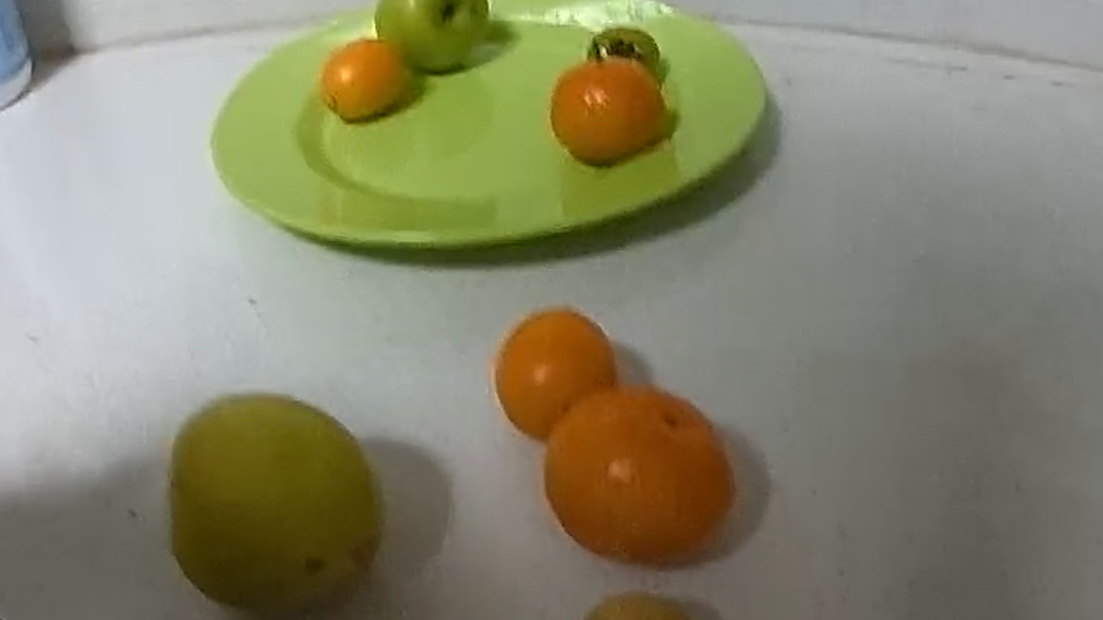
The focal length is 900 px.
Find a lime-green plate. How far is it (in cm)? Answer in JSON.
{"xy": [466, 166], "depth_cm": 32.0}
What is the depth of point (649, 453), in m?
0.19
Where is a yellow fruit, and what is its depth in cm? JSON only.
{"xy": [272, 489], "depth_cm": 16.7}
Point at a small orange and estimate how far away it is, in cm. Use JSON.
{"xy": [636, 469], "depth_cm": 18.9}
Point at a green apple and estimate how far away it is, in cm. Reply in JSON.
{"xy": [434, 9], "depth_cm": 34.4}
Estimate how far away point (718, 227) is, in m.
0.31
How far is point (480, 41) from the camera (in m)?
0.39
